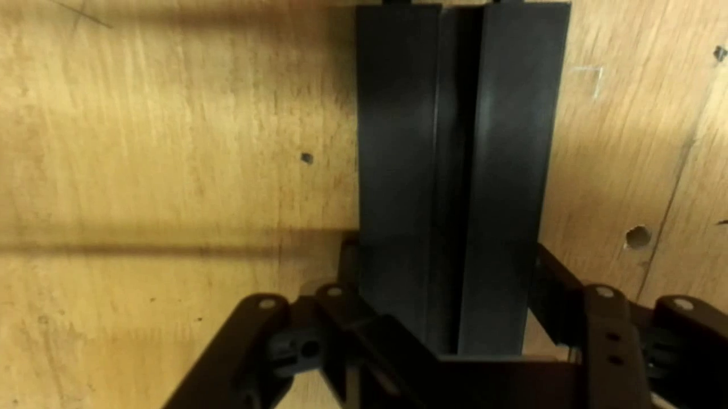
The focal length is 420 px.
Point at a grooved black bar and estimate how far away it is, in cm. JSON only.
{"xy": [524, 27], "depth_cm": 12.1}
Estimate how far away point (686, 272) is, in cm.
17.2
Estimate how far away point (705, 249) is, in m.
0.17
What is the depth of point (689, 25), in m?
0.14
